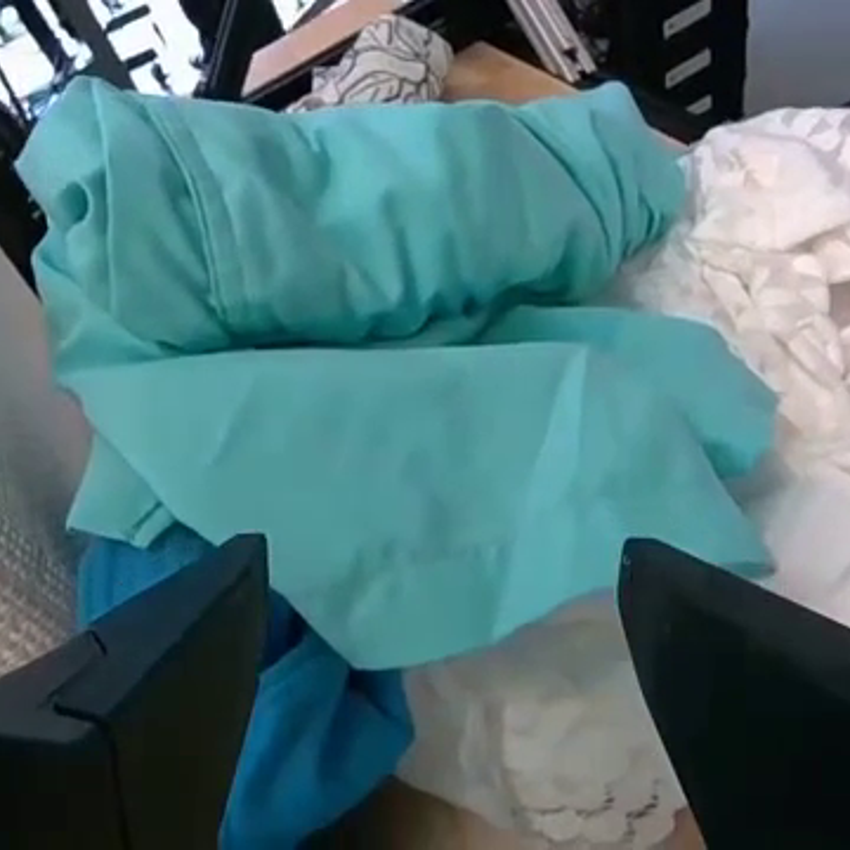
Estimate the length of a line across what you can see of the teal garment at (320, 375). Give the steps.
Real span ~ 20.6 cm
Edges: (55, 373), (759, 380)
Span in the image = sqrt((759 - 55)**2 + (380 - 373)**2) = 704 px
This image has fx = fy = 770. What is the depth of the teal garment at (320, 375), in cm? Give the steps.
Distance from the camera = focal length * real span / span in the image = 770 * 20.6 / 704 = 22.5 cm
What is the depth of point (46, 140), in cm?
21.6
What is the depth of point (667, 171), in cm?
31.8
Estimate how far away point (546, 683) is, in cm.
22.9
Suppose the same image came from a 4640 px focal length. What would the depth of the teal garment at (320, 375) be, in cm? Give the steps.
Distance from the camera = focal length * real span / span in the image = 4640 * 20.6 / 704 = 135.8 cm
